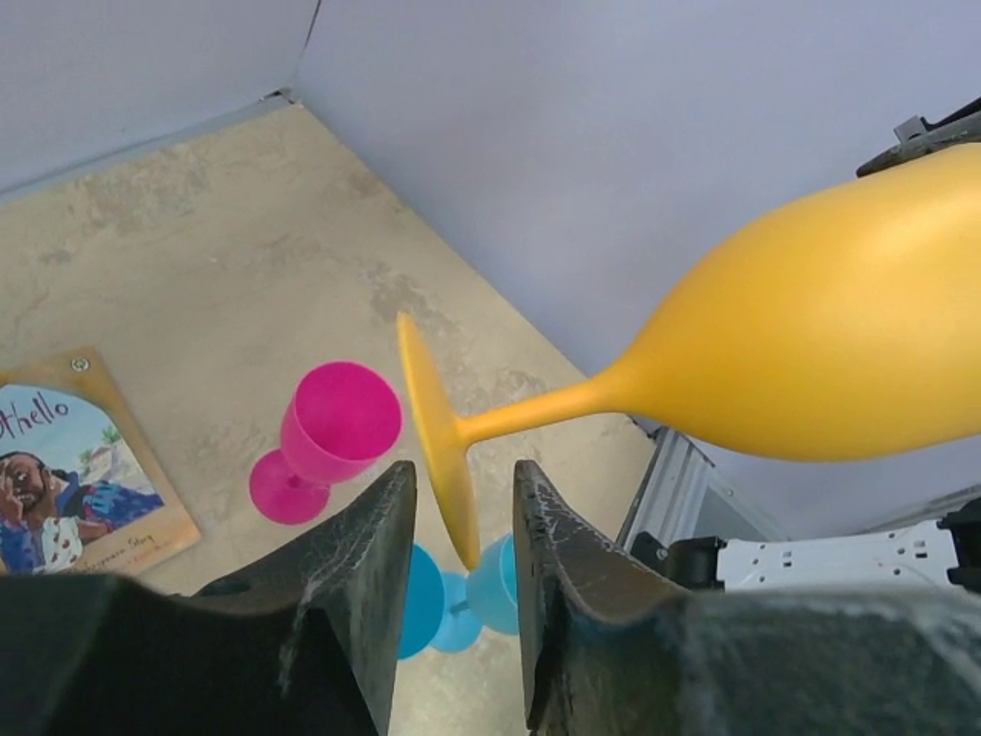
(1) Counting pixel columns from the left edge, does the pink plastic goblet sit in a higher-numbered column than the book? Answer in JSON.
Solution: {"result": "yes"}
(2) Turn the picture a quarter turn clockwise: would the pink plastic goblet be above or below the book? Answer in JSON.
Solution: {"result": "below"}
